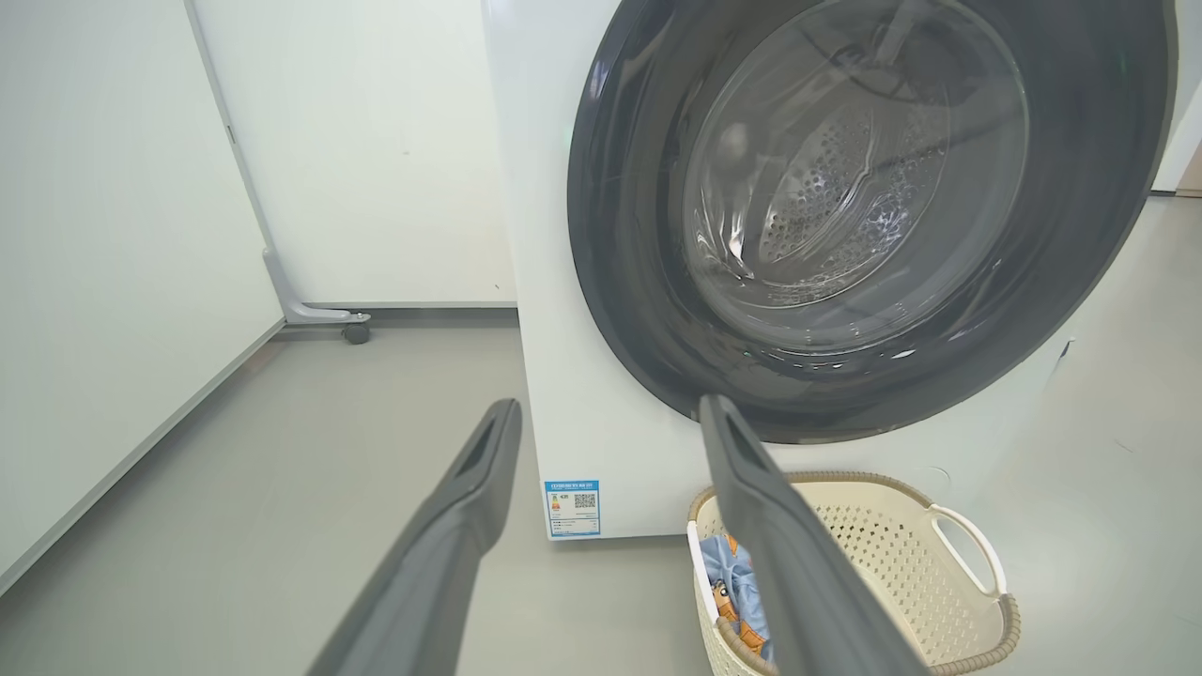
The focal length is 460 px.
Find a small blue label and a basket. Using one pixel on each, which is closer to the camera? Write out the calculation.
Small blue label: pixel (574, 496), depth ≈ 55.9 cm
Basket: pixel (953, 613), depth ≈ 45.8 cm
Comparison: 45.8 < 55.9
Closer to the camera: basket
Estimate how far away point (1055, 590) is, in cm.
55.6
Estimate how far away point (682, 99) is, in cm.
34.2
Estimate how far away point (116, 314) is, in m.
0.647
